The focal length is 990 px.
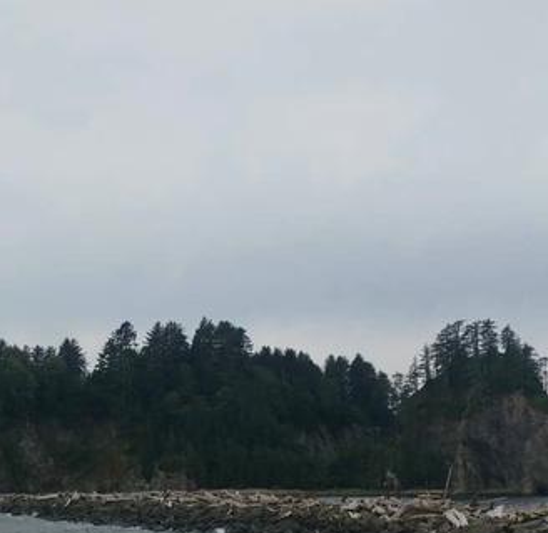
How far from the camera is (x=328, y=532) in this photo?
127 feet

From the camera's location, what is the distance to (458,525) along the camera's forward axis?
33.1 meters

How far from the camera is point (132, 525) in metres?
58.2

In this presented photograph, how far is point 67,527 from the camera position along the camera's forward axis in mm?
57274

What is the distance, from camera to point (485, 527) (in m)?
31.9

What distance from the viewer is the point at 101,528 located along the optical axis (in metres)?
55.3

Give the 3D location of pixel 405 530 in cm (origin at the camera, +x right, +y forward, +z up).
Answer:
(446, 3325, -898)

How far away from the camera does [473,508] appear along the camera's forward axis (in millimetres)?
43505

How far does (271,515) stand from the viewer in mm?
46831

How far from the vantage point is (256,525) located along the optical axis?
4534 cm
